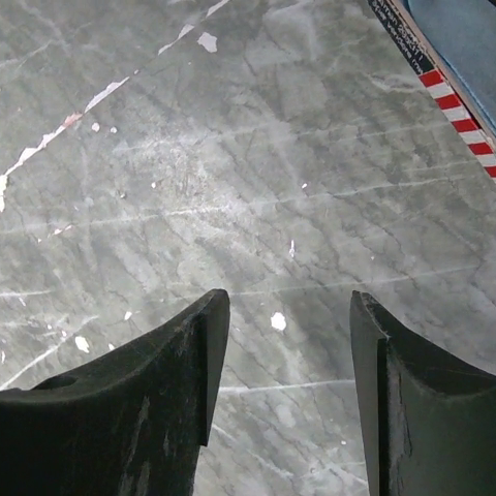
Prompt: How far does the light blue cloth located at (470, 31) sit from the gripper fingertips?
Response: Looks like 9.9 cm.

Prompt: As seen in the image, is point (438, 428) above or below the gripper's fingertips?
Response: Point (438, 428) appears below the gripper's fingertips in the image.

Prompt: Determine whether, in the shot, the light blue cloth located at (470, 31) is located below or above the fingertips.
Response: In the shot, the light blue cloth located at (470, 31) is above the fingertips.

